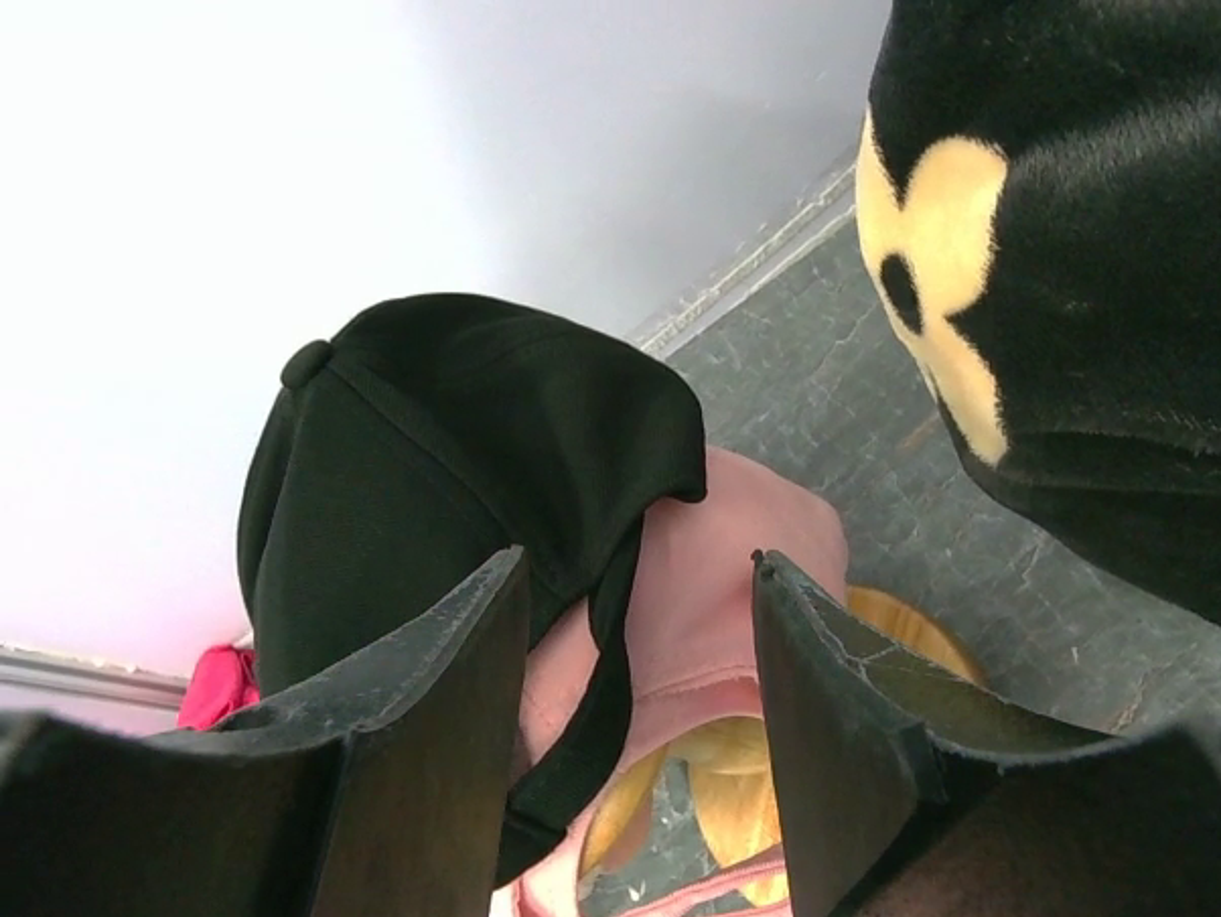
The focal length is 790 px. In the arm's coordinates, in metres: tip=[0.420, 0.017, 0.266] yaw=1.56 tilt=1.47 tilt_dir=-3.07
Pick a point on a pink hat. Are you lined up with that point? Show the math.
Pink hat: at (692, 599)
Spot straight below the gripper: (1054, 782)
Gap right in the image ≈ -0.021 m
Gap up in the image ≈ 0.016 m
Image right, in the arm's axes = (cos(yaw), sin(yaw)) = (cos(1.56), sin(1.56)) = (0.011, 1.000)
Image up, in the arm's axes = (-sin(yaw), cos(yaw)) = (-1.000, 0.011)
Move = gap right × image right + gap up × image up = -0.021 × (0.011, 1.000) + 0.016 × (-1.000, 0.011) = (-0.016, -0.021) m
New position = tip + move = (0.420, 0.017) + (-0.016, -0.021) = (0.404, -0.004) m
Distance to move = √((-0.016)² + (-0.021)²) = 0.026 m
Lined up (within 0.02 m)? 0.026 ≥ 0.02, so no
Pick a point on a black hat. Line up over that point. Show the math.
Black hat: at (461, 427)
Spot straight below the gripper: (1054, 782)
Gap right in the image ≈ -0.064 m
Gap up in the image ≈ 0.064 m
Image right, in the arm's axes = (cos(yaw), sin(yaw)) = (cos(1.56), sin(1.56)) = (0.011, 1.000)
Image up, in the arm's axes = (-sin(yaw), cos(yaw)) = (-1.000, 0.011)
Move = gap right × image right + gap up × image up = -0.064 × (0.011, 1.000) + 0.064 × (-1.000, 0.011) = (-0.065, -0.063) m
New position = tip + move = (0.420, 0.017) + (-0.065, -0.063) = (0.355, -0.046) m
Distance to move = √((-0.065)² + (-0.063)²) = 0.091 m
Lined up already (within 0.02 m)? 0.091 ≥ 0.02, so no
